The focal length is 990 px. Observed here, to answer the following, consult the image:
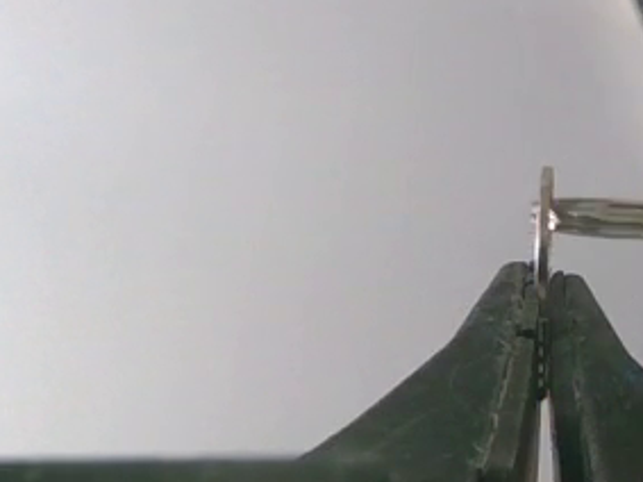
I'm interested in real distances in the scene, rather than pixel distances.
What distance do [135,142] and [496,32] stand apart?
34.5 centimetres

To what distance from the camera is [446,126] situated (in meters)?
0.898

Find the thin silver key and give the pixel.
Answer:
(544, 223)

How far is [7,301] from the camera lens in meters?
0.848

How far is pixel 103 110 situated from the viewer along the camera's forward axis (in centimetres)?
91.9

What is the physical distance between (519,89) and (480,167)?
0.309ft

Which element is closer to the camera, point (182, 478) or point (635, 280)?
point (182, 478)

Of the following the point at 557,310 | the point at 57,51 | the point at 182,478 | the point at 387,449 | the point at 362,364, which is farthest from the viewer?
the point at 57,51

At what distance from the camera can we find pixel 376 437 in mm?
86

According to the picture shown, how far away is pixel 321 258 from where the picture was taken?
0.849 meters

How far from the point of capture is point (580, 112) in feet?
2.947

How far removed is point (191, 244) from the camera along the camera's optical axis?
86.0 centimetres

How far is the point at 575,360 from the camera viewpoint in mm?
101

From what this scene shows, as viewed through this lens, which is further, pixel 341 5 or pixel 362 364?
pixel 341 5

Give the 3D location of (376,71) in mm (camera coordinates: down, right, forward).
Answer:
(-158, 52, 927)

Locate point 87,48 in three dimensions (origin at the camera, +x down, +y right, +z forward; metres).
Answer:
(-0.175, -0.203, 0.947)

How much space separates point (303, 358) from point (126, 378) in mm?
132
